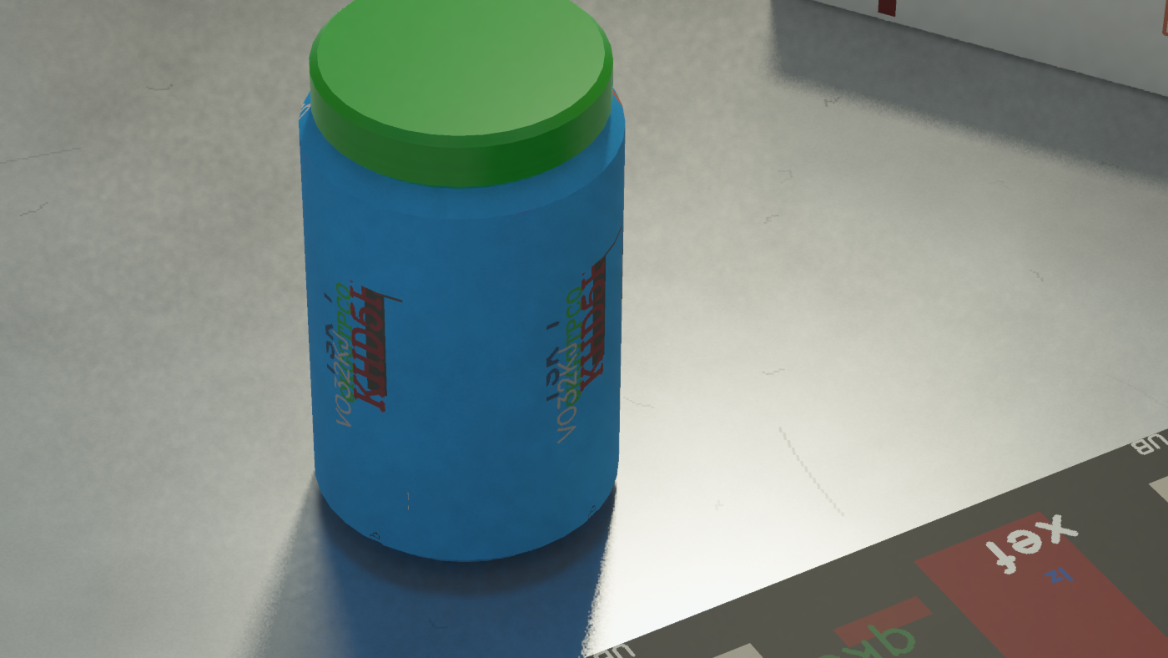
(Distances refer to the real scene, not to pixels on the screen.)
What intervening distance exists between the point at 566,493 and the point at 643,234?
5.35 inches

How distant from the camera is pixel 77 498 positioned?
0.970 metres

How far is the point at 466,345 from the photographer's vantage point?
90.1 cm

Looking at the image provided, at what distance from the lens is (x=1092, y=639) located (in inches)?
35.45

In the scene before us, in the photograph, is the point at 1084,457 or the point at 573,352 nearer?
the point at 573,352

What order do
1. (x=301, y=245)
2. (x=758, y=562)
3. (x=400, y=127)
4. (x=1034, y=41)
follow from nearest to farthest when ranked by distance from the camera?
(x=400, y=127) → (x=758, y=562) → (x=301, y=245) → (x=1034, y=41)

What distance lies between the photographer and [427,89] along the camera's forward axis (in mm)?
884

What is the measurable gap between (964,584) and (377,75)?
0.611 ft

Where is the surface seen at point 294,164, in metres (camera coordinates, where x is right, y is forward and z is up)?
(-0.082, 1.084, 0.047)

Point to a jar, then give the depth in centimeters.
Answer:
(464, 271), 88.8 centimeters

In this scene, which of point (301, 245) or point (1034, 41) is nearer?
point (301, 245)

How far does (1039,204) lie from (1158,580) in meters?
0.182

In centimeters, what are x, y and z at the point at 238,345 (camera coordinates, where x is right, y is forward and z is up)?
(-9.3, 101.9, -0.4)

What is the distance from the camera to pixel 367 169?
0.885 m

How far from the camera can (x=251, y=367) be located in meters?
1.012

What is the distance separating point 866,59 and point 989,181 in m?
0.068

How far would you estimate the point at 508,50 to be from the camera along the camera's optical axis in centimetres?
89.7

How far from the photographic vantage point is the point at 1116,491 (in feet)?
3.092
